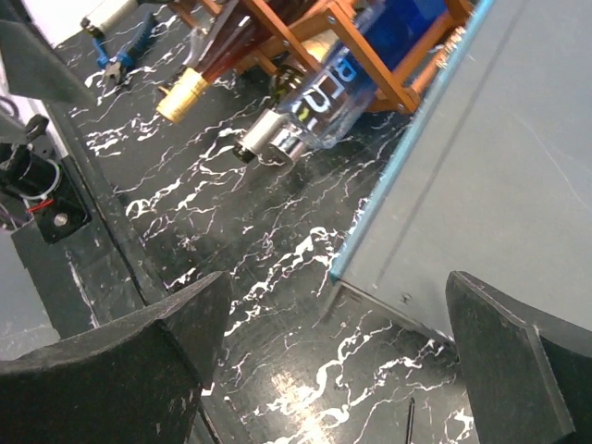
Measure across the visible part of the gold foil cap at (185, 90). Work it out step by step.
Actual size ≈ 6.2 cm
Endpoints: (165, 118), (198, 74)
Size in pixels = √((198 - 165)² + (118 - 74)²) = 55 px
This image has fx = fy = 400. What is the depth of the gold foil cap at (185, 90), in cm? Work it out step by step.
Depth = focal length × actual size / size in pixels = 400 × 6.2 / 55 = 45.1 cm
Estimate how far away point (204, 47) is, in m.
0.462
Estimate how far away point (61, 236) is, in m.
0.572
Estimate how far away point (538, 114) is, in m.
0.197
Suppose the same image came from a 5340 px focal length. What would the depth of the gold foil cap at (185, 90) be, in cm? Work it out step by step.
Depth = focal length × actual size / size in pixels = 5340 × 6.2 / 55 = 602.0 cm
